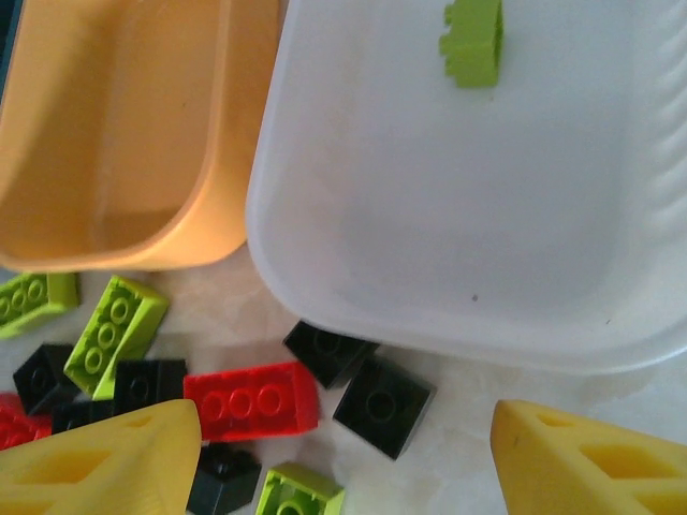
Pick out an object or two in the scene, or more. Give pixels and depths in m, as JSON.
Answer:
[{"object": "red brick", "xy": [251, 399], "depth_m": 0.197}, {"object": "black square brick", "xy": [384, 406], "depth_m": 0.173}]

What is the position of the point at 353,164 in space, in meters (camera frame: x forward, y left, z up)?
(0.223, -0.005, 0.051)

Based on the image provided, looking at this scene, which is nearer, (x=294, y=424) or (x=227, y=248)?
(x=294, y=424)

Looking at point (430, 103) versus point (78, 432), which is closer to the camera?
point (78, 432)

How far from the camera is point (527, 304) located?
0.181 m

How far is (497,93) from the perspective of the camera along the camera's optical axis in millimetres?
205

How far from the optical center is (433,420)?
18.7cm

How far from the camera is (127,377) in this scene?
227 millimetres

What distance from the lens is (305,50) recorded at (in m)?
0.186

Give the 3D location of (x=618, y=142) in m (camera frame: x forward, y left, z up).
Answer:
(0.180, -0.119, 0.052)

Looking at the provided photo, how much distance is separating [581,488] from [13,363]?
1.181ft

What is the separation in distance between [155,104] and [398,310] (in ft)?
0.744

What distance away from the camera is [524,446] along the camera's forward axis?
7.9 centimetres

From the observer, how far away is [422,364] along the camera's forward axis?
0.194 m

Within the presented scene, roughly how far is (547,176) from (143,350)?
237 millimetres

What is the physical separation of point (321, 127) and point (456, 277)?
97mm

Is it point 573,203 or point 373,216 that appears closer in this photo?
point 573,203

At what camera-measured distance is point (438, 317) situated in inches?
7.56
